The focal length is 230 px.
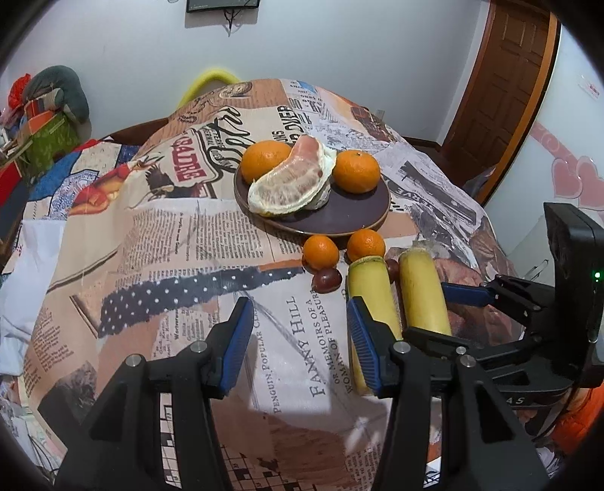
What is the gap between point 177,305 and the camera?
15.7 centimetres

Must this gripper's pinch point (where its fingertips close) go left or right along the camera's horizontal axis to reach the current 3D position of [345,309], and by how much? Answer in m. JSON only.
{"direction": "right", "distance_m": 0.034}

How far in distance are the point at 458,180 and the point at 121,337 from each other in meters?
2.274

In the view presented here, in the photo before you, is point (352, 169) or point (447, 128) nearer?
point (352, 169)

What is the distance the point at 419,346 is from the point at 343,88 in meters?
1.709

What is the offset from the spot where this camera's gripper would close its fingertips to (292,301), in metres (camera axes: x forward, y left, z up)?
(0.050, 0.008, -0.011)

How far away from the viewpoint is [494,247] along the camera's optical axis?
293mm

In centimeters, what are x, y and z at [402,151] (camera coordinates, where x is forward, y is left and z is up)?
(42.3, -20.6, 19.0)

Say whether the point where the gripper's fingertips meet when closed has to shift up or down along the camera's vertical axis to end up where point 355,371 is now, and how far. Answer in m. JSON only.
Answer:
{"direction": "down", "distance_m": 0.052}

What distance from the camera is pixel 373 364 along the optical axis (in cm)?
7.1

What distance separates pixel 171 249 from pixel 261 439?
171 mm

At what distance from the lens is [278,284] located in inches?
7.52

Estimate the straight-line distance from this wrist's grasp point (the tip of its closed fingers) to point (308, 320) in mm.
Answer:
46

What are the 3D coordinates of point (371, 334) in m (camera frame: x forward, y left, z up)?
(0.085, -0.027, -0.036)

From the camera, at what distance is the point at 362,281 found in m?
0.174

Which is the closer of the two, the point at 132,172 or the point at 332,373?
the point at 332,373

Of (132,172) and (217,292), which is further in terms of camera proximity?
(132,172)

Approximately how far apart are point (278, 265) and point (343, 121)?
470 millimetres

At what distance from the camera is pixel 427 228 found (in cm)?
26.5

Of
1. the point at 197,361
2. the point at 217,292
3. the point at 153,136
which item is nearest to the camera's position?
the point at 197,361

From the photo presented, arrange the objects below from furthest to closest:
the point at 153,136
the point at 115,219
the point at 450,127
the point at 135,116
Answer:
the point at 450,127
the point at 135,116
the point at 153,136
the point at 115,219

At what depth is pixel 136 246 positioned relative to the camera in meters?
0.183

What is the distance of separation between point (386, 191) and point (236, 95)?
0.454 meters

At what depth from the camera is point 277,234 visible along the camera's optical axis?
0.231 meters

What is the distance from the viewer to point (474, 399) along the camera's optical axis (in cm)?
4.4

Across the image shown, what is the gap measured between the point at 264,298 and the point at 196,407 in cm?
13.2

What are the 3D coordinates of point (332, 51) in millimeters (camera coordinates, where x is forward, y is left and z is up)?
(1114, -188, 1242)
